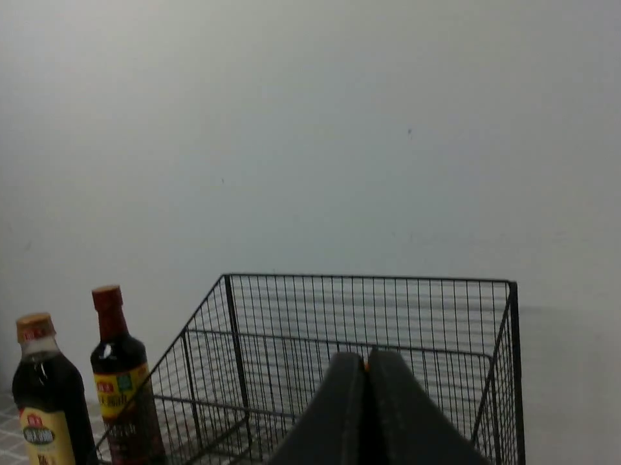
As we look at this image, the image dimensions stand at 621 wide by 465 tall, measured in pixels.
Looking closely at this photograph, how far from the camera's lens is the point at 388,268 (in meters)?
0.69

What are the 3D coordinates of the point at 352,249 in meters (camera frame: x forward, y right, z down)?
(0.709, 0.051, 0.021)

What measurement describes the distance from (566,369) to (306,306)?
1.047 ft

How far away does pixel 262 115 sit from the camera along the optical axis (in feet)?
2.41

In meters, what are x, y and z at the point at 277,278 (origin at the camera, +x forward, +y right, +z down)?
(0.772, -0.043, 0.060)

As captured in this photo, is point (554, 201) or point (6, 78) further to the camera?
point (6, 78)

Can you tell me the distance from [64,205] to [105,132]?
0.514ft

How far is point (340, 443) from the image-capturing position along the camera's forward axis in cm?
8.0

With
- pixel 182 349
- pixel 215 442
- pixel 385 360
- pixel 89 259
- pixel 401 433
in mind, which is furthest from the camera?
pixel 89 259

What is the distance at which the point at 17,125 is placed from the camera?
0.97m

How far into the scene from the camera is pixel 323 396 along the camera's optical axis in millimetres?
94

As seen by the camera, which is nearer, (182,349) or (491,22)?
(491,22)

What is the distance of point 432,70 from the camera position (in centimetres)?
61.6

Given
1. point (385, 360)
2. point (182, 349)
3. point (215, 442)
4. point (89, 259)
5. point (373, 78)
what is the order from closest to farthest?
point (385, 360) → point (373, 78) → point (215, 442) → point (182, 349) → point (89, 259)

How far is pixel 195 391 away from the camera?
88.3 centimetres

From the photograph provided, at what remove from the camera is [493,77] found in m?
0.59

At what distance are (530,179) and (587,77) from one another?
0.358 ft

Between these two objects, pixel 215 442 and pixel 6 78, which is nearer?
pixel 215 442

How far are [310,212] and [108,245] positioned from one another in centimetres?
36.8

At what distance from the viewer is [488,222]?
618 mm

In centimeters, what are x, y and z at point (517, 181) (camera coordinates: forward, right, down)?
(59.5, 21.3, -5.2)

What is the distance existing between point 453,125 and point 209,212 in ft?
1.17

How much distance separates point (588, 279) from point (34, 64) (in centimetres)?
83.5
